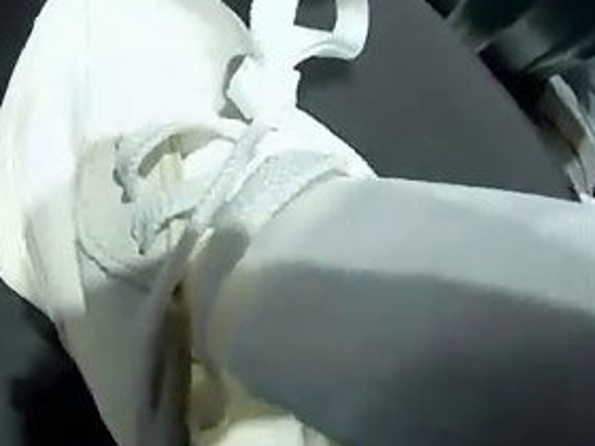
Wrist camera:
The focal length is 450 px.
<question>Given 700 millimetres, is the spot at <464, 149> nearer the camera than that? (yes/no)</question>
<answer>yes</answer>
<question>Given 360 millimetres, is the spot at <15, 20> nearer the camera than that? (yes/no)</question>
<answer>yes</answer>
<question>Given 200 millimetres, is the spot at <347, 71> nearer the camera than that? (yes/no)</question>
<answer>no</answer>
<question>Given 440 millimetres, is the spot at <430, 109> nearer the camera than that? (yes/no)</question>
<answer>yes</answer>
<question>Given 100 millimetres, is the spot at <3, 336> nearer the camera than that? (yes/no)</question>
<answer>no</answer>
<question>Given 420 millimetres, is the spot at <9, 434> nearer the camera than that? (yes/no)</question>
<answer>yes</answer>
